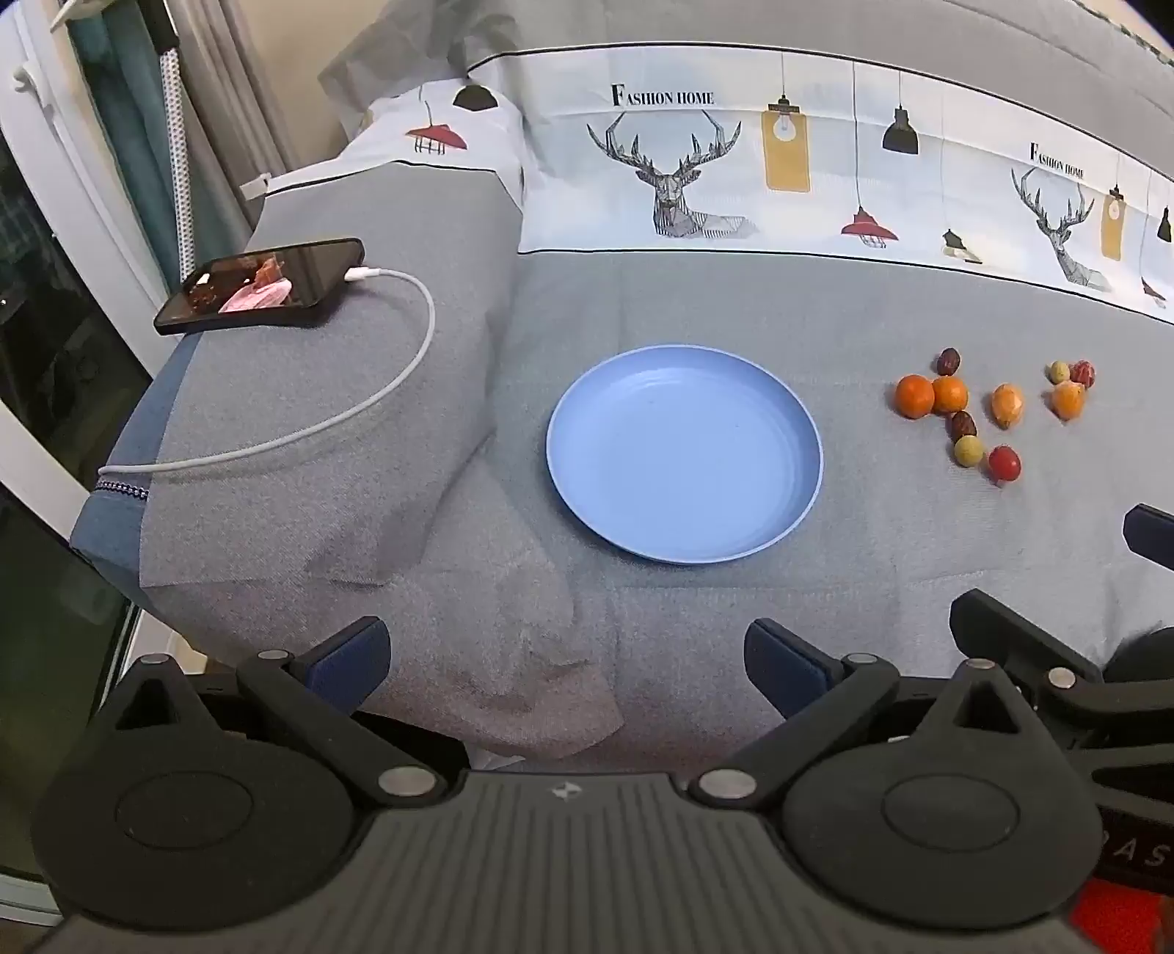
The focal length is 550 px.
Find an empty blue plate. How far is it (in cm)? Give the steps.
Location: (683, 456)
Opposite edges: (545, 454), (822, 454)
Apparent size = 822 - 545 = 277 px
Physical size ~ 19.7 cm
Depth = focal length * physical size / apparent size = 550 * 19.7 / 277 = 39.1 cm
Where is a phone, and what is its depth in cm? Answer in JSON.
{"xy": [262, 285], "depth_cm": 29.6}
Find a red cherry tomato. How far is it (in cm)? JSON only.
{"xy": [1004, 464], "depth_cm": 33.6}
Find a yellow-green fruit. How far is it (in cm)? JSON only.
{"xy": [969, 450], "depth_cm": 35.3}
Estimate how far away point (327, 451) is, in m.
0.255
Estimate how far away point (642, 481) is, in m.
0.379
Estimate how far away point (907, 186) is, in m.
0.534
